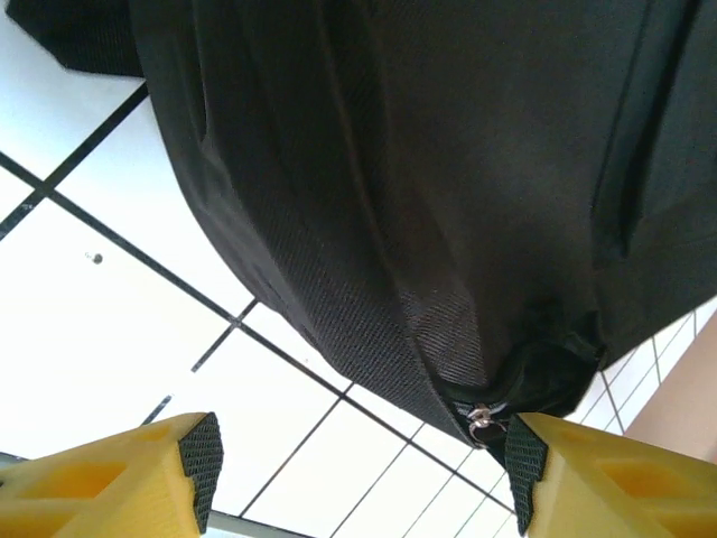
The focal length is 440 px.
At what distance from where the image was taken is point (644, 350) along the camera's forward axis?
60.4cm

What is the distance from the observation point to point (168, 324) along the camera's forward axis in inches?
7.95

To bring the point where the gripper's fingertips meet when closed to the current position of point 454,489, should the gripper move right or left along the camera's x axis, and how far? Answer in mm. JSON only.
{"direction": "right", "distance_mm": 95}

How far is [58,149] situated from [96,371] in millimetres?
95

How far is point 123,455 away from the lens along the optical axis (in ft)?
0.24

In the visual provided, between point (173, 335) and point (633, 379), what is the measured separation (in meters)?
0.65

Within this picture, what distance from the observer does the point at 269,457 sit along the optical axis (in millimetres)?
272

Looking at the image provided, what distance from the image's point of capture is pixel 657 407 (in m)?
0.73

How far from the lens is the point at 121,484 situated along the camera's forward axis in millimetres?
64

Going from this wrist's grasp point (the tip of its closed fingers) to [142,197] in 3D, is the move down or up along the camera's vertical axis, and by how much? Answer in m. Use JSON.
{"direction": "up", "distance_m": 0.064}

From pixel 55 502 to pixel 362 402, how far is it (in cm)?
25.3

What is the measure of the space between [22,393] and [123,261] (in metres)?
0.07

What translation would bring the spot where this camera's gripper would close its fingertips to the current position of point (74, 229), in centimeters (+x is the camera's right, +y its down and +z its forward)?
(-10.8, -5.0, 7.3)

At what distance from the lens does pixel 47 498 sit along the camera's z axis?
0.199 feet

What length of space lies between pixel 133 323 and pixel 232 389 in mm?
67

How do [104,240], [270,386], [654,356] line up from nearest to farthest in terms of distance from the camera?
[104,240], [270,386], [654,356]

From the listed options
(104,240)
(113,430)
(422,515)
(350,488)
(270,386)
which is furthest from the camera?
(422,515)

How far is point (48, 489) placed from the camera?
2.52 inches

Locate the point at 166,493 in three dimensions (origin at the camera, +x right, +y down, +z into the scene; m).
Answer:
(-0.030, 0.035, 0.070)

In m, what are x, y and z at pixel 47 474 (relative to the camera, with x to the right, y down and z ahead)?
(-0.047, 0.031, 0.066)

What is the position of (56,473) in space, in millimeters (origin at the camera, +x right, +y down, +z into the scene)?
(-46, 31, 67)

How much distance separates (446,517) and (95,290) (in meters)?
0.41

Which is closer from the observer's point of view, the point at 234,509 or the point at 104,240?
the point at 104,240

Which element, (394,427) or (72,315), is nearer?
(72,315)

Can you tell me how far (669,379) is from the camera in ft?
2.40

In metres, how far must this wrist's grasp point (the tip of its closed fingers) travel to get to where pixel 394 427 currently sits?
0.26

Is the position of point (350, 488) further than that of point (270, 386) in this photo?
Yes
